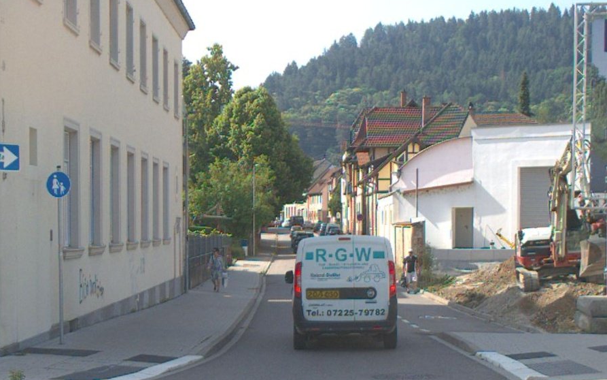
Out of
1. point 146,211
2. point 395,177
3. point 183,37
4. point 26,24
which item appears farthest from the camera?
point 395,177

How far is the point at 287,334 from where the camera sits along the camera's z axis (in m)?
22.2

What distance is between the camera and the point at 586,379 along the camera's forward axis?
11.9m

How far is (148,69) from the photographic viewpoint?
3103cm

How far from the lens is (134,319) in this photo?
78.0 ft

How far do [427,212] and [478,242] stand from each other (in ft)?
10.4

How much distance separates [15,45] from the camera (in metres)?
16.5

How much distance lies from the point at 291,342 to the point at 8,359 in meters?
6.14

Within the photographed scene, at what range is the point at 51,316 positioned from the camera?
18.5 meters

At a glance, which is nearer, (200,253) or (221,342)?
(221,342)

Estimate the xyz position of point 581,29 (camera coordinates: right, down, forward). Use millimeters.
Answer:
(5063, -2772, 20798)

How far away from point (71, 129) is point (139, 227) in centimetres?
821

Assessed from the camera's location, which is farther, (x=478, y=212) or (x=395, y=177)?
(x=395, y=177)

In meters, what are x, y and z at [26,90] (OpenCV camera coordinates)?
(-4.34, -1.49, 17.10)

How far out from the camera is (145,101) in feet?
99.6

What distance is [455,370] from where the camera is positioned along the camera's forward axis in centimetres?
1454

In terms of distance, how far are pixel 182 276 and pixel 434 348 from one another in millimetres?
21653

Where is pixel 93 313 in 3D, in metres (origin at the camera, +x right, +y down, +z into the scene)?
(-4.29, 2.40, 22.10)

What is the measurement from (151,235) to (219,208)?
47.4 metres

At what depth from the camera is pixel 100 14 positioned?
77.4 ft

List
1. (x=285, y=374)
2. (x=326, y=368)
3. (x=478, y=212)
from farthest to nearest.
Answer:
(x=478, y=212), (x=326, y=368), (x=285, y=374)

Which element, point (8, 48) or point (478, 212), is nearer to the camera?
point (8, 48)

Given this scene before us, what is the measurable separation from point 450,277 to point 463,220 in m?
15.3
